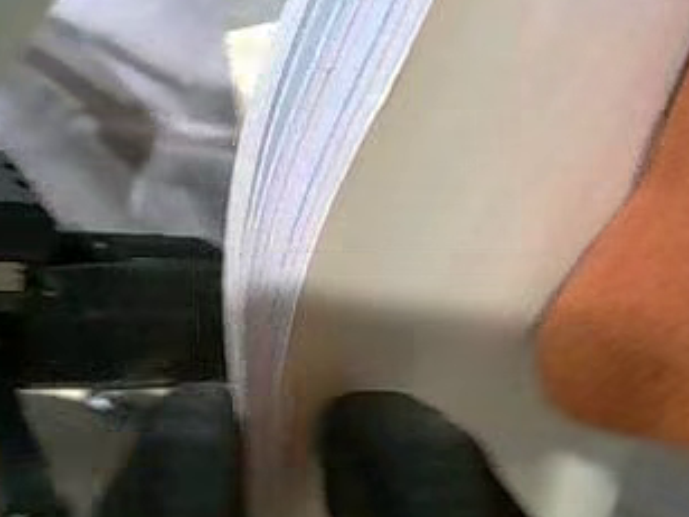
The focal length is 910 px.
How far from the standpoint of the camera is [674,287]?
119 mm

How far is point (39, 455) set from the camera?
13.9 cm

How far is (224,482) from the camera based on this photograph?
73 mm

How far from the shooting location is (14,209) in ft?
0.468

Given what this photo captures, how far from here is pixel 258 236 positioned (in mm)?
93

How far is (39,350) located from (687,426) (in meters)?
0.104

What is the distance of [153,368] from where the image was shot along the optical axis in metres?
0.169

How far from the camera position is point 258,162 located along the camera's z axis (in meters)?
0.091

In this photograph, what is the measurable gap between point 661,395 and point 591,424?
1.3 cm

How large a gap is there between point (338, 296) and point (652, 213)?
5.4cm

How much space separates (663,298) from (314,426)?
0.052 m

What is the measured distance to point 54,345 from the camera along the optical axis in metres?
0.157

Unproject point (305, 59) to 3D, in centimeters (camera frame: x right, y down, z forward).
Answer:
(-0.4, -1.8, 8.5)

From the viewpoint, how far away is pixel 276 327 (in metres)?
0.092

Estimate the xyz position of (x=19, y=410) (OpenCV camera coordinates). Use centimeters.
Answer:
(-5.5, 2.5, 14.6)

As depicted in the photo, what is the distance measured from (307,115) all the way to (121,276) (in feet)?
0.275

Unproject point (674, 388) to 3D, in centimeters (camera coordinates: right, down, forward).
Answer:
(4.2, 1.7, 12.1)
